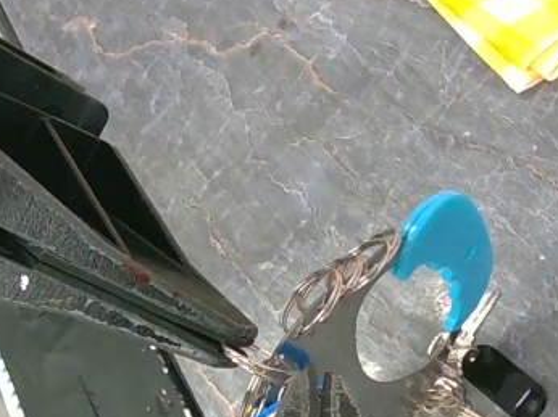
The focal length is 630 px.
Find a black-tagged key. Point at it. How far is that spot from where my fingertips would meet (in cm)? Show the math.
Where the fingertips would meet: at (324, 387), depth ≈ 14.9 cm
Black-tagged key: at (505, 382), depth ≈ 31.5 cm
Ahead = object depth - fingertip depth = 31.5 - 14.9 = 16.6 cm
Right of the fingertips ≈ 8.8 cm
Down from the fingertips ≈ 2.1 cm
Total distance = √(ahead² + right² + down²) = √(16.6² + 8.8² + 2.1²) = 18.9 cm
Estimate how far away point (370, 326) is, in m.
0.362
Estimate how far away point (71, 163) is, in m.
0.161
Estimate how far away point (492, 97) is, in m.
0.360
